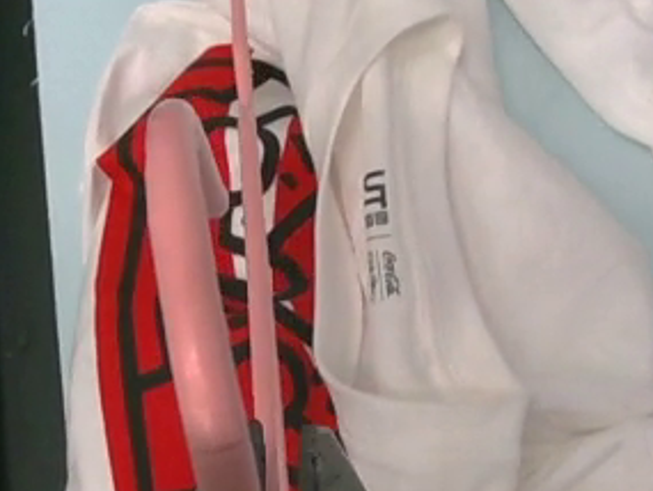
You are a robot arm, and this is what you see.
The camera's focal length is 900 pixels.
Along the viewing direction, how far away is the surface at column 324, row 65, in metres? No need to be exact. That's 0.37 metres.
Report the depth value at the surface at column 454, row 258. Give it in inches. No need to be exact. About 14 inches from the camera.
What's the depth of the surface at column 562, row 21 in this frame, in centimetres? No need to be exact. Close to 44 centimetres.
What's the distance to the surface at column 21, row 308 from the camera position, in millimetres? That's 415 millimetres.
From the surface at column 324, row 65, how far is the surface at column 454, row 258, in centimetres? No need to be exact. I get 9 centimetres.
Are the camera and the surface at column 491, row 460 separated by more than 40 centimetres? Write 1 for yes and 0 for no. 0
